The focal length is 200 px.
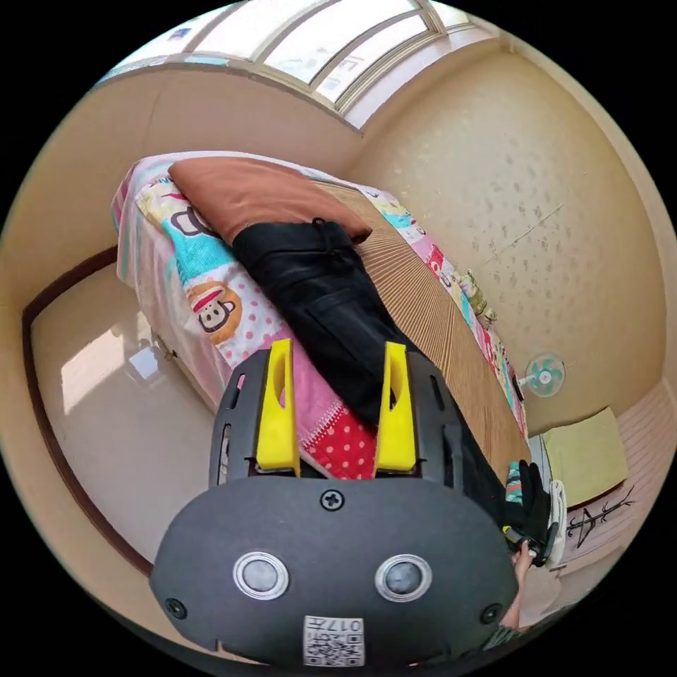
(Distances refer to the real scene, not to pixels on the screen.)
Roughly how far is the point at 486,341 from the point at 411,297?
1.071m

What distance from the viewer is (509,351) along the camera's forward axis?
161.6cm

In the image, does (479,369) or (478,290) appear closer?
(479,369)

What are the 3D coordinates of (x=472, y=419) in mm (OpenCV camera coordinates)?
(461, 258, 577)

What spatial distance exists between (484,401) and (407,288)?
597 mm

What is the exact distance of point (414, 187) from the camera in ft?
4.586

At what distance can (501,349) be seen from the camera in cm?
157.3

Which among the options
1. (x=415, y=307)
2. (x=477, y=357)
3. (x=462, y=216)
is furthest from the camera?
(x=462, y=216)

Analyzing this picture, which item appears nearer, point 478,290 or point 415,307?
point 415,307

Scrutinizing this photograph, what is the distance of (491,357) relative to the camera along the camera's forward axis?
46.87 inches

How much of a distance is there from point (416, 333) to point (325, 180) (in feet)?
2.621

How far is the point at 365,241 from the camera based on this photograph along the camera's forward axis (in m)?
0.630

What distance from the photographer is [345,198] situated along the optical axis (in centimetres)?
75.9

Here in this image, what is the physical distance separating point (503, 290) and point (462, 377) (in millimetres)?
1447

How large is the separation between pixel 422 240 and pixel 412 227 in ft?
0.545

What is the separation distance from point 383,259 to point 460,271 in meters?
1.394

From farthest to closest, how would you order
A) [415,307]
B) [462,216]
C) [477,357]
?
[462,216] → [477,357] → [415,307]

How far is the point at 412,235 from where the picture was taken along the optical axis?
1195 mm

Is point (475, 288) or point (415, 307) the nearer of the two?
point (415, 307)

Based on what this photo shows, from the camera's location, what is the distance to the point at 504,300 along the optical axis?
1.463 m

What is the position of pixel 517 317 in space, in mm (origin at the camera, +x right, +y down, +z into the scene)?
(1695, -271, 1450)

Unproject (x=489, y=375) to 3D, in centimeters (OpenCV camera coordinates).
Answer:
(83.3, 16.6, 92.9)

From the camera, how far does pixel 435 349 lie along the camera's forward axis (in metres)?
0.587
